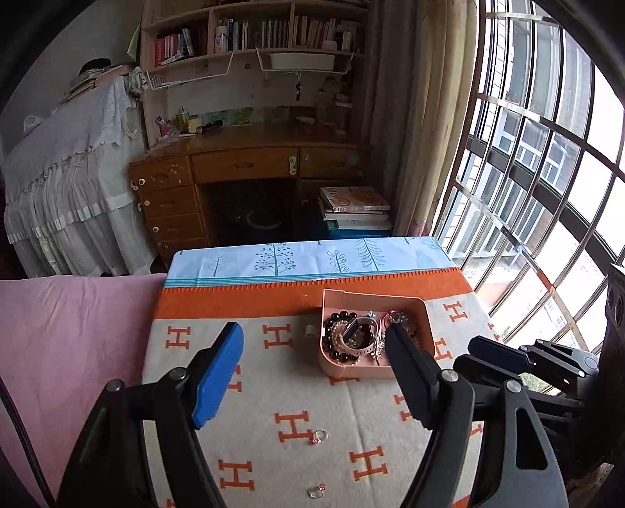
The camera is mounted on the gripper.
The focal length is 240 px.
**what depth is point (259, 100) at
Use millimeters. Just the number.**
1179

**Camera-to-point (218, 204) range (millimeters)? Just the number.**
1281

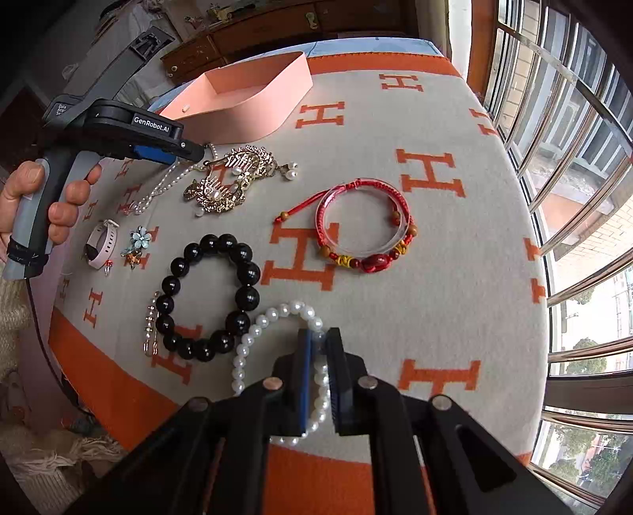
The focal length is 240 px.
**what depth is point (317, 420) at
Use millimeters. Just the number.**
110

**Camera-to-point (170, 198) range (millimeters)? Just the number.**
206

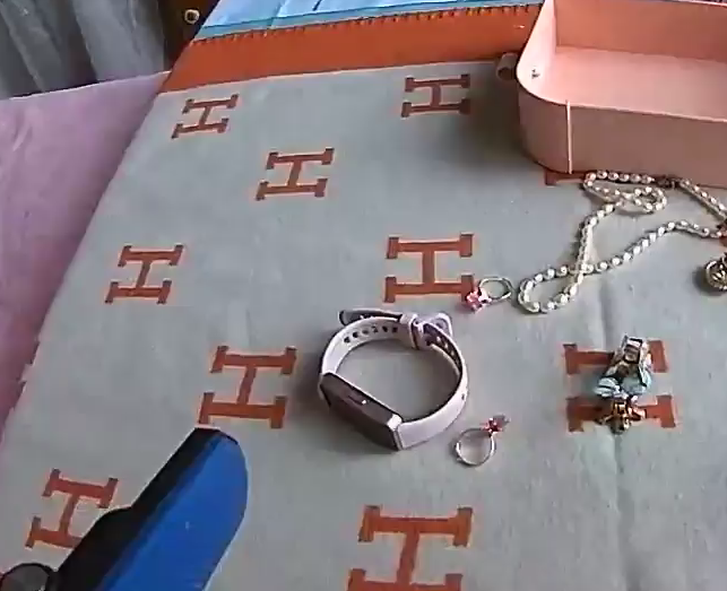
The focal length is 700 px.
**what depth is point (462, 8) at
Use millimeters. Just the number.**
505

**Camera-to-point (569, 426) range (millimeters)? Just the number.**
277

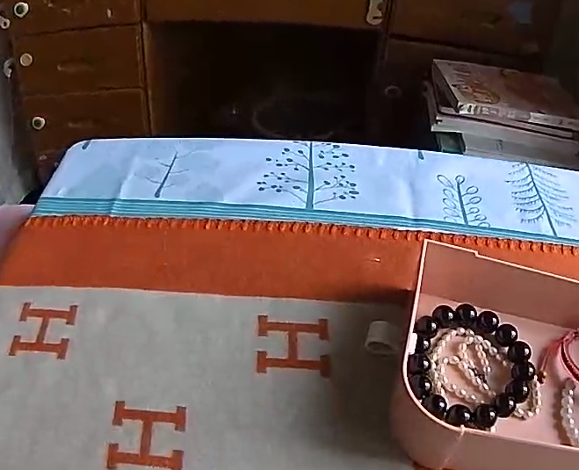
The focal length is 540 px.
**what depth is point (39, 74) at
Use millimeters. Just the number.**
1112

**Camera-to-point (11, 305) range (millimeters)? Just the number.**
353

